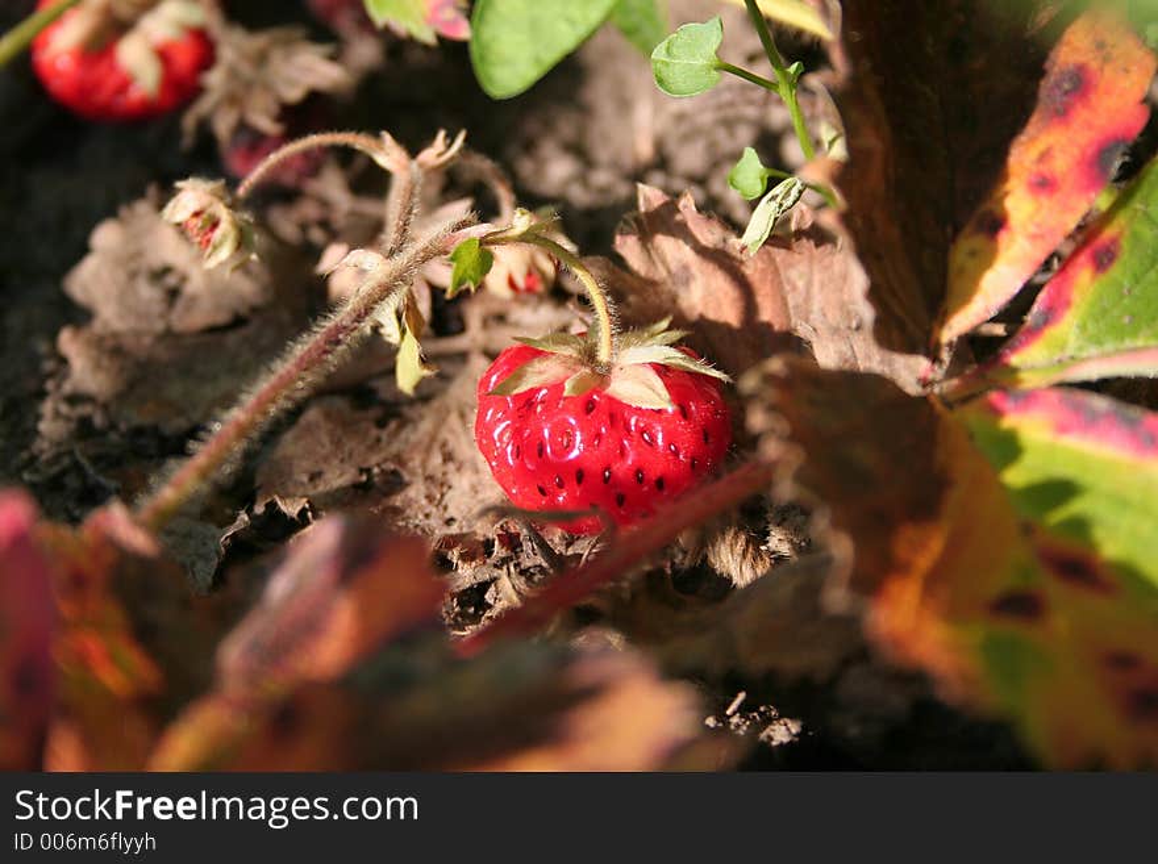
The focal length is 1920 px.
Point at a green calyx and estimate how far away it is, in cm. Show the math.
Position in the image: (619, 371)
Edges: (492, 389), (724, 374)
Size in pixels = √((724 − 492)² + (389 − 374)²) = 232 px
Real size ≈ 2.6 cm
Depth = focal length × real size ÷ size in pixels = 1920 × 2.6 ÷ 232 = 21.5 cm
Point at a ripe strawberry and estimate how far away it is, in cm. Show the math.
Position in the image: (602, 425)
Edges: (475, 430), (728, 420)
Size in pixels = √((728 − 475)² + (430 − 420)²) = 253 px
Real size ≈ 2.8 cm
Depth = focal length × real size ÷ size in pixels = 1920 × 2.8 ÷ 253 = 21.2 cm
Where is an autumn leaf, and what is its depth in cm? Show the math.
Position in the image: (752, 291)
Edges: (615, 241), (925, 362)
Size in pixels = √((925 − 615)² + (362 − 241)²) = 333 px
Real size ≈ 3.9 cm
Depth = focal length × real size ÷ size in pixels = 1920 × 3.9 ÷ 333 = 22.5 cm
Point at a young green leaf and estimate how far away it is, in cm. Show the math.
Position in the image: (688, 59)
Edges: (663, 91), (719, 17)
Size in pixels = √((719 − 663)² + (91 − 17)²) = 93 px
Real size ≈ 1.0 cm
Depth = focal length × real size ÷ size in pixels = 1920 × 1.0 ÷ 93 = 20.6 cm
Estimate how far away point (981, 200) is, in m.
0.209
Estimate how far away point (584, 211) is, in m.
0.278
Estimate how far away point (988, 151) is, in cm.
20.9
